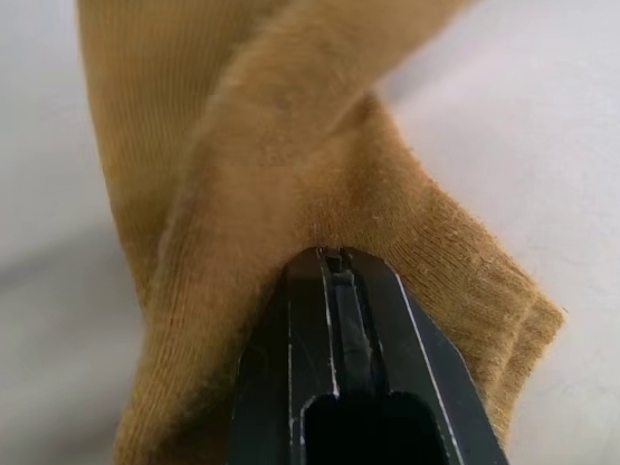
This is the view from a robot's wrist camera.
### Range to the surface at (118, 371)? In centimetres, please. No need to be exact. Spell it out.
eight centimetres

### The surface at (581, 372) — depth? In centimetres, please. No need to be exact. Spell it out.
ten centimetres

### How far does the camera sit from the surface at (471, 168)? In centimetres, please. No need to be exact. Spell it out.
thirteen centimetres

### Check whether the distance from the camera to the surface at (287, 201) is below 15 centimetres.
yes

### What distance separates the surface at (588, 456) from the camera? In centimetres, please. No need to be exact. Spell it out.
nine centimetres

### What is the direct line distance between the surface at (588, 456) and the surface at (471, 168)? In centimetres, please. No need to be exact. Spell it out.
seven centimetres

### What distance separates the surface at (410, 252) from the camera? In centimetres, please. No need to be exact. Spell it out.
nine centimetres

